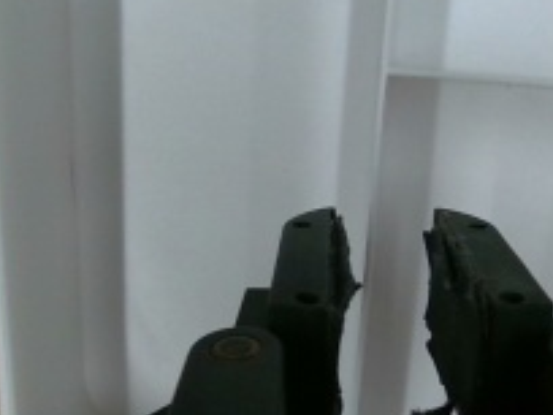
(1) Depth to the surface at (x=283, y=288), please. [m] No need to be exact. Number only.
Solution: 0.08
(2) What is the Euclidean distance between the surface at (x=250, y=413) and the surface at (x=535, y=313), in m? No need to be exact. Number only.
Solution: 0.04
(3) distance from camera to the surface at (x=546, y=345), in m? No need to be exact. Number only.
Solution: 0.07
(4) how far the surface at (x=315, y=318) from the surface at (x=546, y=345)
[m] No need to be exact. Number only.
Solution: 0.03
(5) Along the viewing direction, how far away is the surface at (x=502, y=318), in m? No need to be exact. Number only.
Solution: 0.07
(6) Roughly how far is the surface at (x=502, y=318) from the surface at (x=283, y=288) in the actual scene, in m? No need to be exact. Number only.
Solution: 0.03
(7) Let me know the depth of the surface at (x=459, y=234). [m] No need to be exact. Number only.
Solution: 0.10
